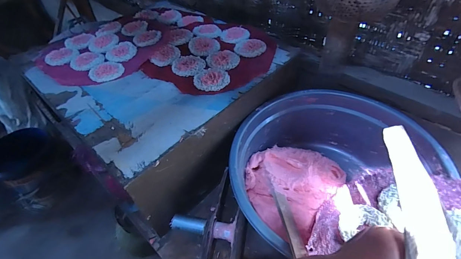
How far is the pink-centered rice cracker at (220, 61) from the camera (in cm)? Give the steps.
Opposite edges: (206, 57), (238, 64)
True size ~ 8.1 cm
Apparent size = sqrt((238 - 206)**2 + (64 - 57)**2) = 33 px
Focal length ~ 250 px
Distance from the camera = focal length * true size / apparent size = 250 * 8.1 / 33 = 61.4 cm
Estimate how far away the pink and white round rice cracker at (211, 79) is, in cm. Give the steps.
Opposite edges: (193, 79), (230, 79)
True size ~ 8.5 cm
Apparent size = 230 - 193 = 37 px
Distance from the camera = focal length * true size / apparent size = 250 * 8.5 / 37 = 57.4 cm
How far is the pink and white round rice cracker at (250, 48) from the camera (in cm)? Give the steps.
Opposite edges: (234, 51), (266, 45)
True size ~ 8.5 cm
Apparent size = sqrt((266 - 234)**2 + (51 - 45)**2) = 33 px
Distance from the camera = focal length * true size / apparent size = 250 * 8.5 / 33 = 64.4 cm
